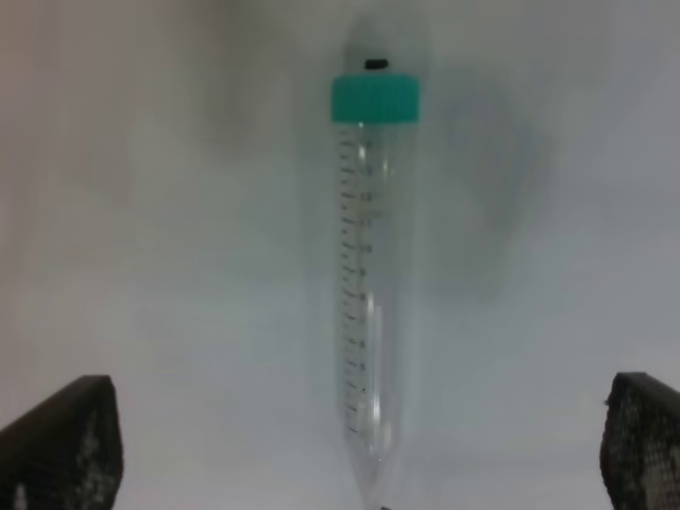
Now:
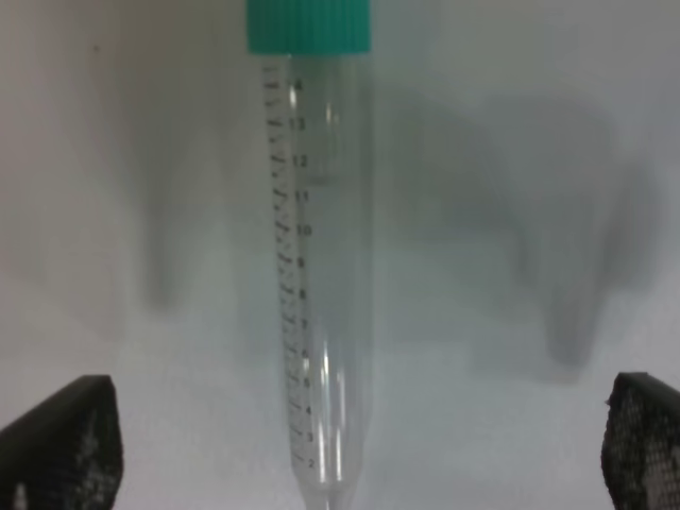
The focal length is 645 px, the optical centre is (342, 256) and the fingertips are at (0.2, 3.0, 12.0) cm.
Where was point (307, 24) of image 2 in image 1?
[380, 102]
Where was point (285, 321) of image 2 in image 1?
[346, 318]
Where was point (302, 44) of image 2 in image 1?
[372, 115]
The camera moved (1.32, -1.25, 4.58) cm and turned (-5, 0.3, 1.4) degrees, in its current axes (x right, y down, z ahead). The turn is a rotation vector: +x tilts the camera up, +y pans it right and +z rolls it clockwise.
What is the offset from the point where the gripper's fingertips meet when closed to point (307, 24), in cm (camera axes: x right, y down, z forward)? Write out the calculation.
In image 1: (380, 102)
Lens distortion: small
Corrected for the turn = (380, 102) rotated by (5, -0.3, -1.4) degrees = (373, 40)
Parallax in x = 373 - 307 = 66 px
Pixels from centre = 373 - 342 = 31 px
Depth = (focal length · move right - pixels from centre · move ahead) / parallax = (645 · 1.32 - 31 · 4.58) / 66 = (851.4 - 141.98) / 66 = 709.42 / 66 = 10.7 cm
Right of the camera = (x - centre x) · depth / focal length = (307 - 342) · 10.7 / 645 = -0.6 cm
Down from the camera = (y - centre y) · depth / focal length = (24 - 256) · 10.7 / 645 = -3.8 cm
Offset = (right, down, depth) - fingertips = (-0.6, -3.8, 10.7) - (0.2, 3.0, 12.0) = (-0.8, -6.8, -1.3) cm
Between the fingers? no
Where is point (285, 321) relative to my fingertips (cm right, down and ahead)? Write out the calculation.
In image 1: (346, 318)
Lens distortion: small
Corrected for the turn = (346, 318) rotated by (5, -0.3, -1.4) degrees = (343, 261)
Parallax in y = 261 - 321 = -60 px
Pixels from centre = 261 - 256 = 5 px
Depth = (focal length · move down - pixels from centre · move ahead) / parallax = (645 · (-1.25) - 5 · 4.58) / (-60) = (-806.25 - 22.9) / (-60) = -829.15 / (-60) = 13.8 cm
Right of the camera = (x - centre x) · depth / focal length = (285 - 342) · 13.8 / 645 = -1.2 cm
Down from the camera = (y - centre y) · depth / focal length = (321 - 256) · 13.8 / 645 = 1.4 cm
Offset = (right, down, depth) - fingertips = (-1.2, 1.4, 13.8) - (0.2, 3.0, 12.0) = (-1.4, -1.6, 1.8) cm
Between the fingers? no
